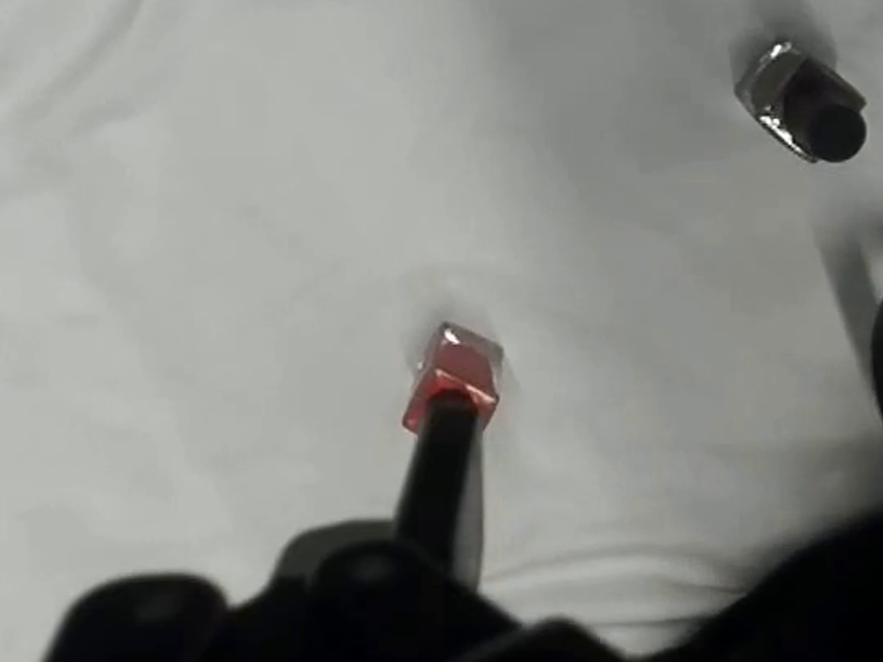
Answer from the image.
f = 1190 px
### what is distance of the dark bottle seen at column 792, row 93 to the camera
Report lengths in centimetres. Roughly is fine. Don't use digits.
Thirty-eight centimetres

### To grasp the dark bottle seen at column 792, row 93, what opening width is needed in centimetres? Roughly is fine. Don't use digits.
Three centimetres

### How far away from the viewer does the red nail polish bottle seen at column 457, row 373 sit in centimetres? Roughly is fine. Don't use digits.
Forty-four centimetres

